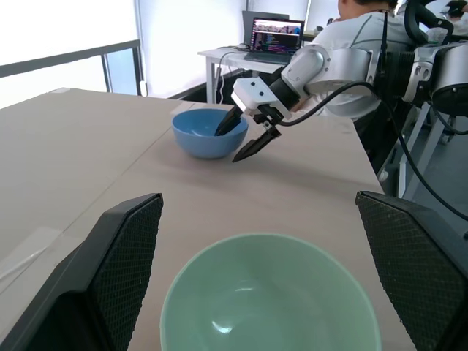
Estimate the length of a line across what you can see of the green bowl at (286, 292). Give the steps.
True span ≈ 13.7 cm
Endpoints: (168, 292), (364, 292)
Span in pixels = 364 - 168 = 196 px
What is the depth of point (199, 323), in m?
0.219
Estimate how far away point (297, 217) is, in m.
0.361
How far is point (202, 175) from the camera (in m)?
0.433
